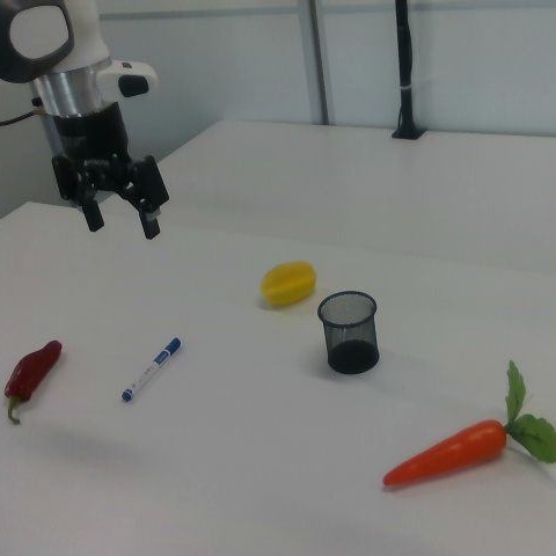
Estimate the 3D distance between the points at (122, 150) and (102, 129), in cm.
3.6
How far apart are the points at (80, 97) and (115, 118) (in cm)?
5.2
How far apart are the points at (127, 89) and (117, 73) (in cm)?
2.1
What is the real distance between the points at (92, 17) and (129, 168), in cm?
16.9
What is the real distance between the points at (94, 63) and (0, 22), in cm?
12.8
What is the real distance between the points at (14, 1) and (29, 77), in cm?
7.0
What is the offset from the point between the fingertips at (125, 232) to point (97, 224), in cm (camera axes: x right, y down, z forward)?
-4.0, -1.2, 1.6
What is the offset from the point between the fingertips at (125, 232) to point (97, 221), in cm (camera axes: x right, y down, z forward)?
-4.0, -1.5, 1.5
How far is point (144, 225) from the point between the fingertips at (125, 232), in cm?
5.2
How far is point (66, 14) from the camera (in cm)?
71.9
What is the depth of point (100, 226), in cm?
92.2
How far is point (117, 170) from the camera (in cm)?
83.3
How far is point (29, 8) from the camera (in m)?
0.667
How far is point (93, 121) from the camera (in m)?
0.791
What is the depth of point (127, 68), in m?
0.791
